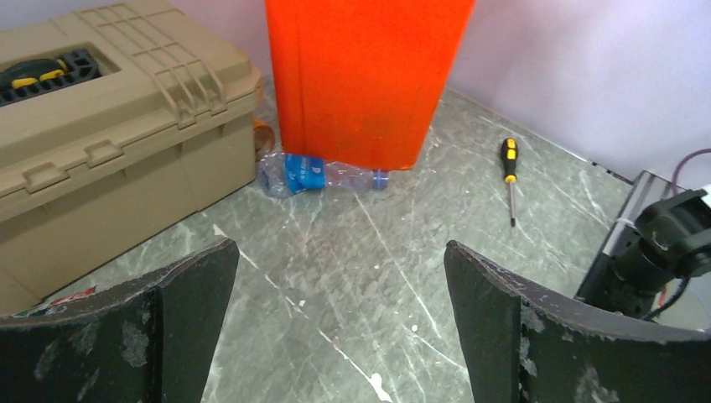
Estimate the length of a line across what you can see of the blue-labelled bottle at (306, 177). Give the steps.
Physical size ≈ 20.2 cm
Edges: (256, 172), (385, 187)
Size in pixels = √((385 − 256)² + (187 − 172)²) = 130 px
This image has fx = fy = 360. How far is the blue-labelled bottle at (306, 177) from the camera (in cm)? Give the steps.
Distance from the camera = focal length × physical size ÷ size in pixels = 360 × 20.2 ÷ 130 = 55.9 cm
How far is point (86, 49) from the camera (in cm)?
39.7
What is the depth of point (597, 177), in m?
0.67
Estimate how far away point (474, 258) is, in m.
0.12
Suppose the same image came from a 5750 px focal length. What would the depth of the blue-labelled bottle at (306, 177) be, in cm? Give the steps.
Distance from the camera = focal length × physical size ÷ size in pixels = 5750 × 20.2 ÷ 130 = 893.5 cm
